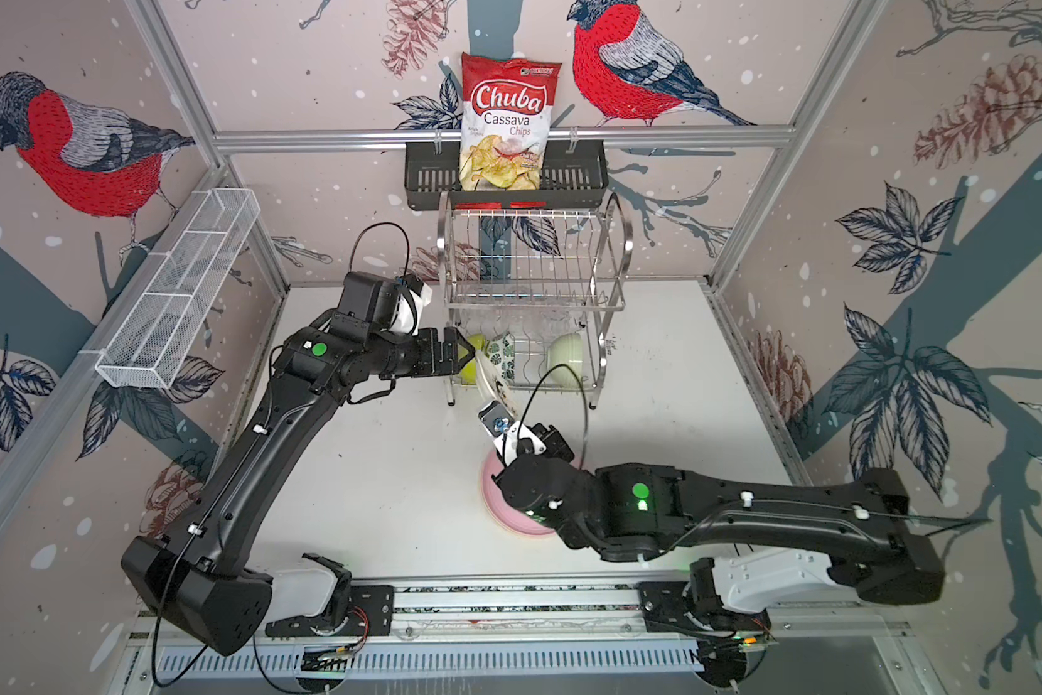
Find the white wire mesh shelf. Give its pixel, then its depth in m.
(158, 320), 0.748 m
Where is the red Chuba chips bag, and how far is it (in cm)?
(509, 105), 84.4 cm
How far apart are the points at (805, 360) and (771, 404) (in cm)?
14.8
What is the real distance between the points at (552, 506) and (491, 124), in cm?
69.2
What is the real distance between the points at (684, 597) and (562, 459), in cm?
50.1
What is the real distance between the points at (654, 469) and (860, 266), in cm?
63.7
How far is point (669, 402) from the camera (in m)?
1.004
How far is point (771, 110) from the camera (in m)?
0.927
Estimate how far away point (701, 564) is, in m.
0.666
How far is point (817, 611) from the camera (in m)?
0.752
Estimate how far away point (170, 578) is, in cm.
37.7
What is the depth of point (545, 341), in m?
1.041
